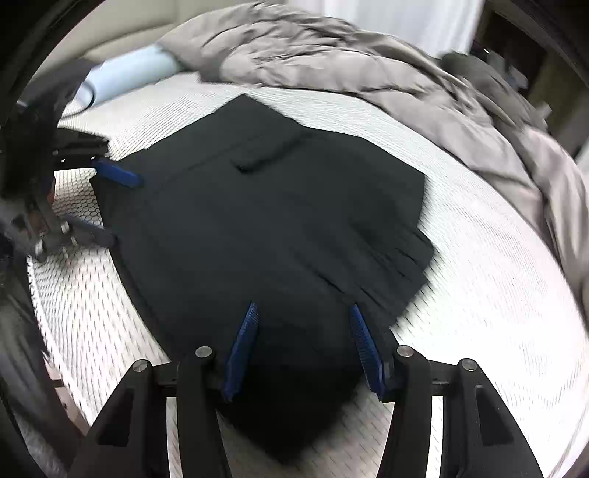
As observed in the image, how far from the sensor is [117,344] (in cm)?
10.5

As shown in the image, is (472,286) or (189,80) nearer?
(472,286)

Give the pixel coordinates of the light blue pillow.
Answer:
(136, 70)

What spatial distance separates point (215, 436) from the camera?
38 mm

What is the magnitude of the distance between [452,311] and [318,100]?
495 mm

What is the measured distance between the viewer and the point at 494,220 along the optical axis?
293 mm

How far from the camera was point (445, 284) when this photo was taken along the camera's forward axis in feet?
0.619

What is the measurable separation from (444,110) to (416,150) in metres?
0.207

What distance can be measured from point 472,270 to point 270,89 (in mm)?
577

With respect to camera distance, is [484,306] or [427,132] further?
[427,132]

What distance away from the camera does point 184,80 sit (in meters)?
0.507

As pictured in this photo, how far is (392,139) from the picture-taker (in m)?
0.373

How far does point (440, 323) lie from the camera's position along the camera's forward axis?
0.535 ft

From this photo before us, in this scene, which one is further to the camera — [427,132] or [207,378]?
[427,132]

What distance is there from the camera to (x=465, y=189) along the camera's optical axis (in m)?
0.321

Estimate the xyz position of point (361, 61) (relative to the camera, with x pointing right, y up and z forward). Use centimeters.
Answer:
(16.4, 53.5, 45.0)

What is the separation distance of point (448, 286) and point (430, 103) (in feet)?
1.676

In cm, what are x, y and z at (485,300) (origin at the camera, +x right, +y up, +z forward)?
(20.5, -5.4, 19.0)
